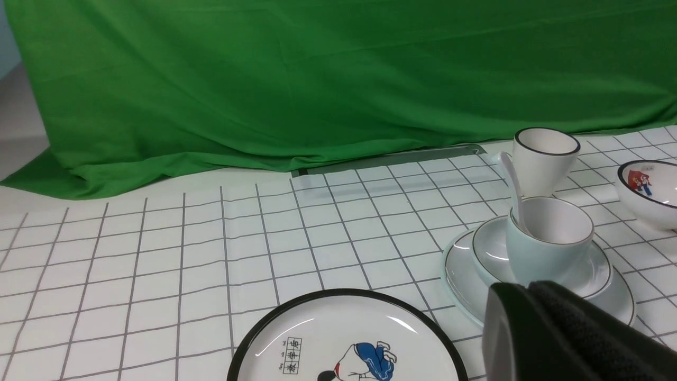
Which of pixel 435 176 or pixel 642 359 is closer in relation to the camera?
pixel 642 359

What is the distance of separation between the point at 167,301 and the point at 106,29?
0.341m

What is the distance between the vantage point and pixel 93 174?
0.621m

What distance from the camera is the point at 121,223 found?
576 mm

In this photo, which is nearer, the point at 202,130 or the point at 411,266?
the point at 411,266

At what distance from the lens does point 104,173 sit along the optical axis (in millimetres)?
626

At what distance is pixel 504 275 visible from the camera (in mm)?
477

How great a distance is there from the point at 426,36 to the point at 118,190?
0.458 meters

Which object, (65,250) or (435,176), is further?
(435,176)

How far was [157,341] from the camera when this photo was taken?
42.9 centimetres

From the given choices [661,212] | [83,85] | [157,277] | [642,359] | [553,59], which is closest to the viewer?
[642,359]

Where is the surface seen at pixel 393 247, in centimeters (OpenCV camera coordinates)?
(6.1, 5.8, 54.1)

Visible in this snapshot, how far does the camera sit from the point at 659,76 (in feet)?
2.486

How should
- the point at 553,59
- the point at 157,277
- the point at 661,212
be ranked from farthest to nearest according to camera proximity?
the point at 553,59
the point at 661,212
the point at 157,277

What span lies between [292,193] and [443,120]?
0.261 metres

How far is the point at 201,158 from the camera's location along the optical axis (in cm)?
67.1

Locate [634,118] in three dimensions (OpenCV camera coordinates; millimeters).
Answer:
(482, -128, 785)

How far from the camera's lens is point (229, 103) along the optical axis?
2.137 feet

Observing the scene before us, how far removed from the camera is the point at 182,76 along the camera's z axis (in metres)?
0.621

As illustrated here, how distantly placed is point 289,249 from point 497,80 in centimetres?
40.7

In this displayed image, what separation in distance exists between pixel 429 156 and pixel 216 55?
0.332 meters

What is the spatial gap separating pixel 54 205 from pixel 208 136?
208 millimetres

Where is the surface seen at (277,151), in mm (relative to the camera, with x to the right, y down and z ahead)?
(-90, -64, 685)
